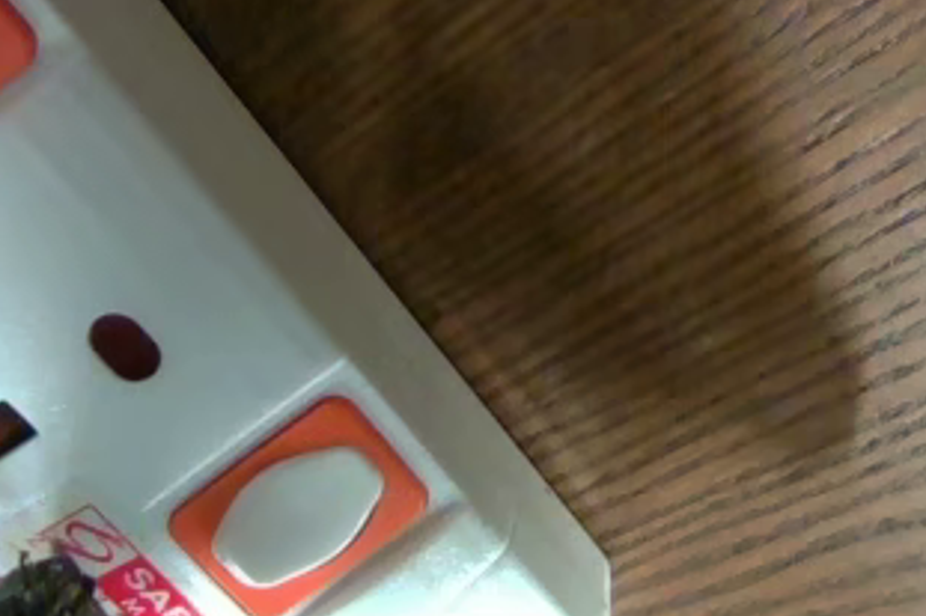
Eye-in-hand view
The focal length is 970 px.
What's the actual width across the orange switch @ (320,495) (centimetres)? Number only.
2.2
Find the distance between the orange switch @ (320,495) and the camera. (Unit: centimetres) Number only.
9.3
